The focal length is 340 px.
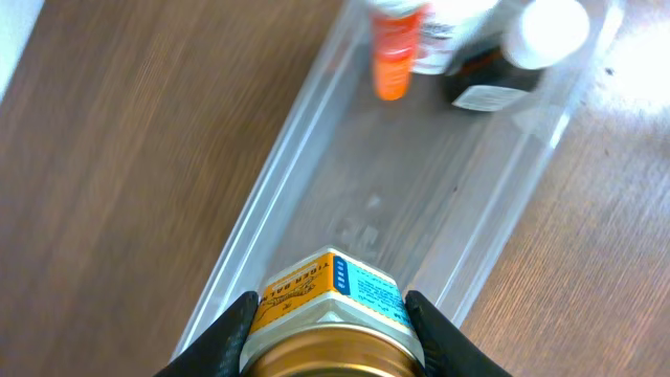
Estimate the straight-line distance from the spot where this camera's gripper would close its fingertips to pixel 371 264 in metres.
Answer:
0.20

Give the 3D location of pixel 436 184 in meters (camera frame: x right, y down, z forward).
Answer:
(0.082, -0.004, 0.281)

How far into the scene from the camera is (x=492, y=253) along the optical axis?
0.905 ft

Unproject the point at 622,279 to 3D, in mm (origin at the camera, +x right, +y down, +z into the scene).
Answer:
(226, 71, 266)

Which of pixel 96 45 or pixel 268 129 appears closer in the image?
pixel 268 129

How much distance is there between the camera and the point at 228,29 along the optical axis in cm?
30.0

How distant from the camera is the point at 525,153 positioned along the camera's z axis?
274 millimetres

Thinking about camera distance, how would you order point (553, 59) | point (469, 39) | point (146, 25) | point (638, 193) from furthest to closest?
point (146, 25) → point (638, 193) → point (469, 39) → point (553, 59)

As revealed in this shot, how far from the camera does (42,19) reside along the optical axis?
1.063 feet

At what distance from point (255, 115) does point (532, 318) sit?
285mm

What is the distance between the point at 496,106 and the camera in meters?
0.25

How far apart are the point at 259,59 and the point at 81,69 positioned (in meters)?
0.17

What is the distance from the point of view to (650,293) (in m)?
0.26

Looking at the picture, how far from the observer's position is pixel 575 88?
270 mm

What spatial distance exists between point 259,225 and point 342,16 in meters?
0.19

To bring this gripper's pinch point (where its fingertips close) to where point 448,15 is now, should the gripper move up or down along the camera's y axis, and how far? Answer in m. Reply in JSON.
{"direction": "up", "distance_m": 0.134}

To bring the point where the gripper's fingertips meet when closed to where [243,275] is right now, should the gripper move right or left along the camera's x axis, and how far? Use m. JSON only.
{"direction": "left", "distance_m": 0.080}

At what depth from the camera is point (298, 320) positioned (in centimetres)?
7.1

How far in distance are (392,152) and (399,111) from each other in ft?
0.11

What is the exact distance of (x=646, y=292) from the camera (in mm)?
264

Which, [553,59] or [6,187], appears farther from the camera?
[6,187]

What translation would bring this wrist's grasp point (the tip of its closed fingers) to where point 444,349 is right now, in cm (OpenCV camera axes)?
(2.1, -0.4, -3.2)

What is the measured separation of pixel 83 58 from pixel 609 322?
1.683 feet

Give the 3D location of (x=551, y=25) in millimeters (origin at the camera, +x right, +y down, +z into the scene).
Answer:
(103, -79, 161)

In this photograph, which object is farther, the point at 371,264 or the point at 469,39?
the point at 371,264

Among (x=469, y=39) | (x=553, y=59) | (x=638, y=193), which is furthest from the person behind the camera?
(x=638, y=193)

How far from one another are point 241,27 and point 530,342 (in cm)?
36.1
